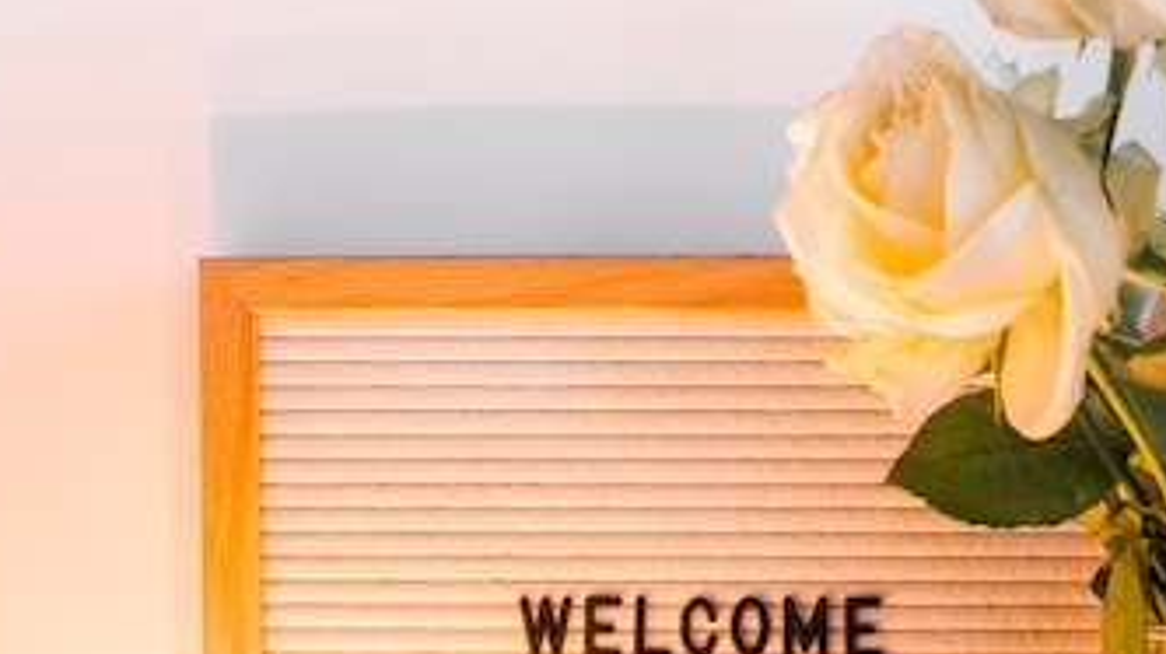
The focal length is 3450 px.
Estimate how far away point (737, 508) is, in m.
0.973
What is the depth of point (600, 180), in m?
0.977
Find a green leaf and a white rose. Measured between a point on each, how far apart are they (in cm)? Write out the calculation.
Green leaf: pixel (999, 470), depth ≈ 85.3 cm
White rose: pixel (950, 232), depth ≈ 76.9 cm
Difference in the image plane ≈ 5.3 cm
Depth difference = 85.3 − 76.9 = 8.4 cm
Straight-line distance = √(difference in the image plane² + depth difference²) = √(5.3² + 8.4²) = 9.9 cm
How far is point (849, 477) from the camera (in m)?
0.972
